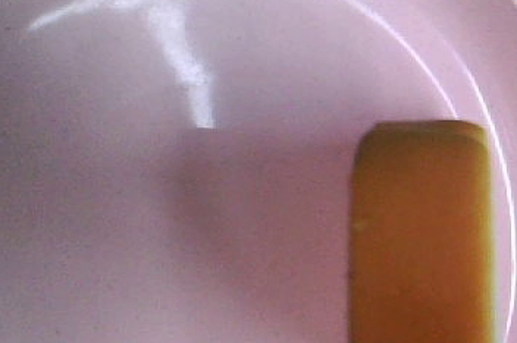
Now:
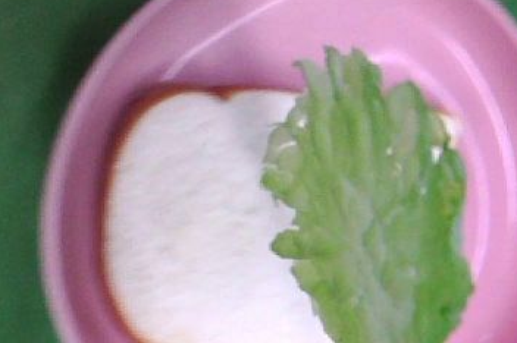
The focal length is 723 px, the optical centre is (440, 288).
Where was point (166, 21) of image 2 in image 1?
out of view
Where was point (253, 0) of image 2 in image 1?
out of view
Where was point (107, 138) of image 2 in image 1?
out of view
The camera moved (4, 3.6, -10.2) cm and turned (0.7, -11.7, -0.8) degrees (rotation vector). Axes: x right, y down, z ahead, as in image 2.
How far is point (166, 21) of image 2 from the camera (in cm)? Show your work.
In image 1: out of view, so can't triangulate
Estimated depth ≈ 24.1 cm
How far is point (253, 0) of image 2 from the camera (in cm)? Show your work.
In image 1: out of view, so can't triangulate
Estimated depth ≈ 26.1 cm
